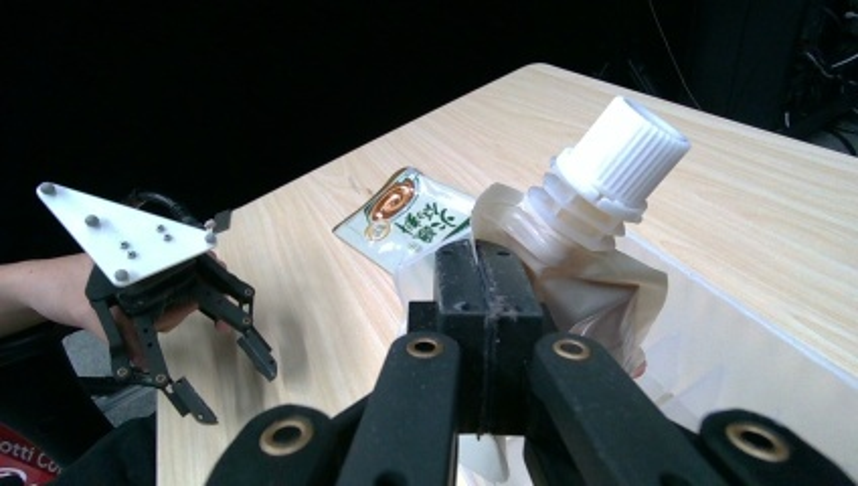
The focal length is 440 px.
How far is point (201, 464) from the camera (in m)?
0.31
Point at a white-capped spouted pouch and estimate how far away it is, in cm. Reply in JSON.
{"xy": [581, 233], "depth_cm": 10.1}
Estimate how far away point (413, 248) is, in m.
0.42
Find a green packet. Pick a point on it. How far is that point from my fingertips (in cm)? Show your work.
Where the fingertips would meet: at (463, 268), depth ≈ 11.2 cm
Green packet: at (409, 217), depth ≈ 44.9 cm
Ahead = object depth − fingertip depth = 44.9 − 11.2 = 33.7 cm
Right of the fingertips ≈ -2.8 cm
Down from the fingertips ≈ -3.2 cm
Distance = √(ahead² + right² + down²) = √(33.7² + (-2.8)² + (-3.2)²) = 34.0 cm
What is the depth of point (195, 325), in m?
0.43
